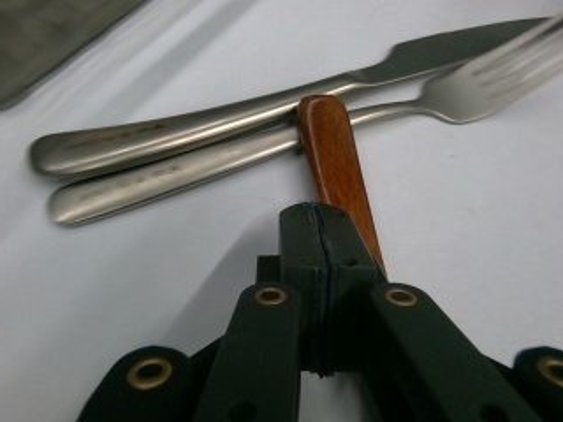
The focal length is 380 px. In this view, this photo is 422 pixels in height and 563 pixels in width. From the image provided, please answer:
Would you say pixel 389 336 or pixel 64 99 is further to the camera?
pixel 64 99

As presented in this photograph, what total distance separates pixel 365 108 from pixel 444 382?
4.31 inches

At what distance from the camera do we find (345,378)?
0.311 feet

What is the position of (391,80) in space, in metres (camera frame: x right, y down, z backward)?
(0.042, -0.050, -0.145)

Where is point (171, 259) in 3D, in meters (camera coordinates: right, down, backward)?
(-0.032, 0.014, -0.110)

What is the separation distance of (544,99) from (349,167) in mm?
112

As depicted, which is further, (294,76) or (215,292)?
(294,76)

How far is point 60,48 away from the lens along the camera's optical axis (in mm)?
125

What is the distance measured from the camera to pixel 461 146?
0.141 meters

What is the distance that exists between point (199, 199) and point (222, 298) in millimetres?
31

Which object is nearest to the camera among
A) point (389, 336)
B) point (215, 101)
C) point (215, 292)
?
point (389, 336)

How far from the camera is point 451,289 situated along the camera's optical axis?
0.117m

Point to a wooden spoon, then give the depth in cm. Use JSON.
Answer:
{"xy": [336, 150], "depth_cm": 10.5}

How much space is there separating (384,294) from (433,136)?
0.091 m

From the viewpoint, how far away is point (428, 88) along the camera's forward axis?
147 mm

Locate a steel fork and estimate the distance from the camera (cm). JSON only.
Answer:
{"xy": [468, 97], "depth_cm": 14.9}

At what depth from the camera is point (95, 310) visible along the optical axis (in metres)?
0.101

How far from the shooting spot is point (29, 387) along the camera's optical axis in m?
0.092

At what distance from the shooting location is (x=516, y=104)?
0.154m
